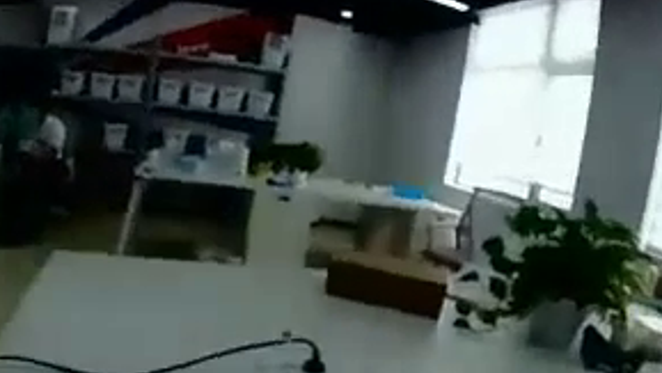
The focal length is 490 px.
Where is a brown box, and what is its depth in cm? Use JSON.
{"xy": [406, 284], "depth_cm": 116.6}
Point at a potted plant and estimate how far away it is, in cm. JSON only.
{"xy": [571, 266], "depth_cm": 106.1}
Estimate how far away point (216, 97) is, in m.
5.54
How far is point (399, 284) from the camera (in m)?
1.17
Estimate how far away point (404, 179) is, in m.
5.67
